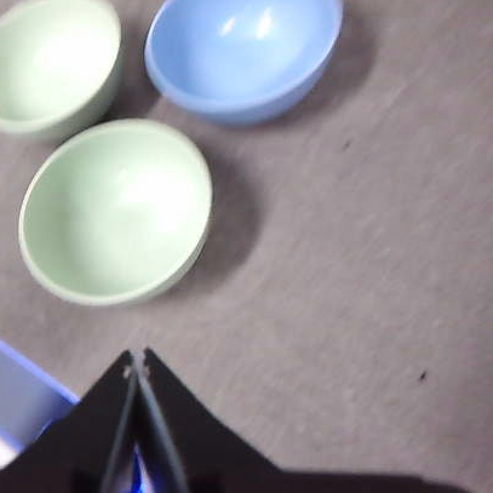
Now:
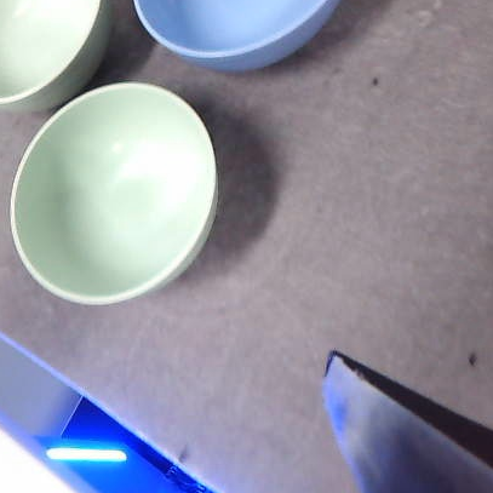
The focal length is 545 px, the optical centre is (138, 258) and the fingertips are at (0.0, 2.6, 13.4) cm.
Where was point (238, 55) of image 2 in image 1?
[235, 107]
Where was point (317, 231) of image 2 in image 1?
[293, 262]
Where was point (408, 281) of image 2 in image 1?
[370, 309]
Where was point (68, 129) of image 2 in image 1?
[77, 156]
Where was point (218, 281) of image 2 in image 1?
[203, 299]
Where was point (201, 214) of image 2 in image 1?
[193, 238]
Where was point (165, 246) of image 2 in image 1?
[158, 262]
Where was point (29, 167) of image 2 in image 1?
[39, 186]
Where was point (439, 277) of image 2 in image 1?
[396, 307]
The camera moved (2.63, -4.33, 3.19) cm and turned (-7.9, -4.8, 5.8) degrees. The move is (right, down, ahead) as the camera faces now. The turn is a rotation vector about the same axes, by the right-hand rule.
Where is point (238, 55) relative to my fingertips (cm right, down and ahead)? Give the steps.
Match in image 1: (235, 107)
Lens distortion: small
With the camera's turn undone = (235, 107) rotated by (7.9, 4.8, -5.8) degrees = (268, 6)
Shift in y = 6 - 55 = -49 px
Pixels from centre = 6 - 258 = -252 px
Depth = (focal length · move down - pixels from centre · move ahead) / shift = (545 · (-4.33) - (-252) · 3.19) / (-49) = (-2359.85 - (-803.88)) / (-49) = -1555.97 / (-49) = 31.8 cm
Right of the camera = (x - centre x) · depth / focal length = (238 - 138) · 31.8 / 545 = 5.8 cm
Down from the camera = (y - centre y) · depth / focal length = (55 - 258) · 31.8 / 545 = -11.8 cm
Offset = (right, down, depth) - fingertips = (5.8, -11.8, 31.8) - (0.0, 2.6, 13.4) = (5.8, -14.4, 18.4) cm
Between the fingers? no
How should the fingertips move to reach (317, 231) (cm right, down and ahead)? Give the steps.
Match in image 1: (293, 262)
Lens distortion: small
With the camera's turn undone = (293, 262) rotated by (7.9, 4.8, -5.8) degrees = (341, 167)
Shift in y = 167 - 231 = -64 px
Pixels from centre = 167 - 258 = -91 px
Depth = (focal length · move down - pixels from centre · move ahead) / shift = (545 · (-4.33) - (-91) · 3.19) / (-64) = (-2359.85 - (-290.29)) / (-64) = -2069.56 / (-64) = 32.3 cm
Right of the camera = (x - centre x) · depth / focal length = (317 - 138) · 32.3 / 545 = 10.6 cm
Down from the camera = (y - centre y) · depth / focal length = (231 - 258) · 32.3 / 545 = -1.6 cm
Offset = (right, down, depth) - fingertips = (10.6, -1.6, 32.3) - (0.0, 2.6, 13.4) = (10.6, -4.2, 18.9) cm
Between the fingers? no
